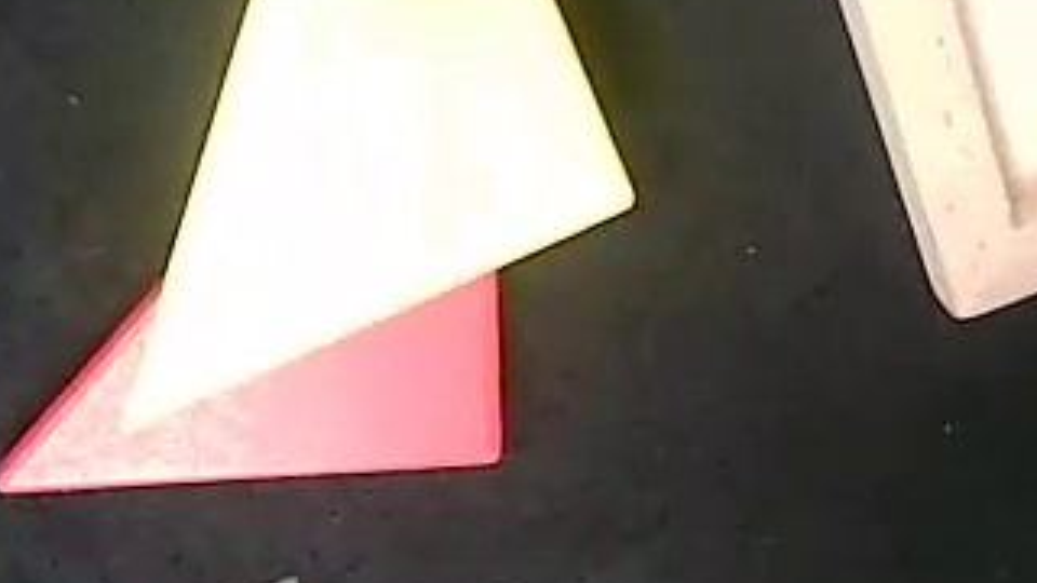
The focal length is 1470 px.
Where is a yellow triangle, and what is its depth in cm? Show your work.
Pixel: (406, 137)
Edge pixels: (245, 25), (607, 134)
Size in pixels = √((607 - 245)² + (134 - 25)²) = 378 px
True size ≈ 4.3 cm
Depth = focal length · true size / size in pixels = 1470 · 4.3 / 378 = 16.7 cm
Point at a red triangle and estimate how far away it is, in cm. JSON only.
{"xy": [406, 396], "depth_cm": 18.8}
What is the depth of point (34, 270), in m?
0.186
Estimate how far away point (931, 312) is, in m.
0.194
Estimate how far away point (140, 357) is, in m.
0.178
